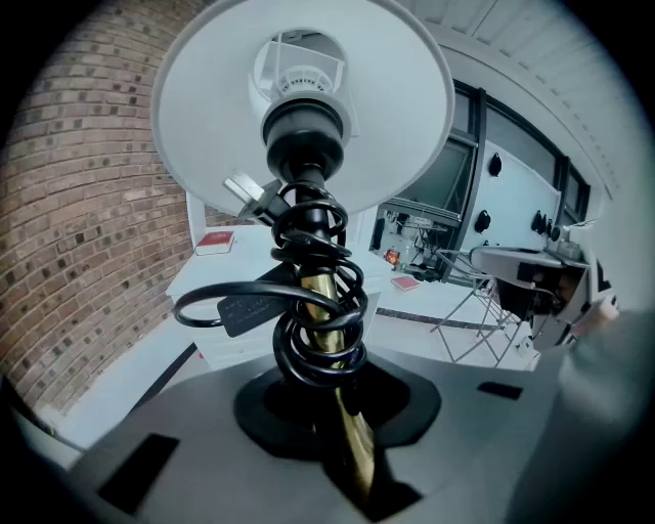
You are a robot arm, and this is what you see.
what depth is pixel <376, 320> at
Measure in cm. Reply in plain English. The camera is 141.1 centimeters from pixel <376, 320>.
Looking at this photo, would you say the brass stem @ <321, 284> is nearer to the camera than pixel <400, 313>? Return a boolean. true
Please tell me whether pixel <446, 298> or pixel <241, 355> is farther from the camera. Reply in plain English. That's pixel <446, 298>.
How long would a straight line from pixel <446, 298> to the brass stem @ <321, 284> be? Measure in cm. Reply in plain English. About 177.4 centimeters.
Work out how far pixel <256, 341> is from the camera's viewpoint. Measure in cm. Reply in plain English. Approximately 61.3 centimeters.
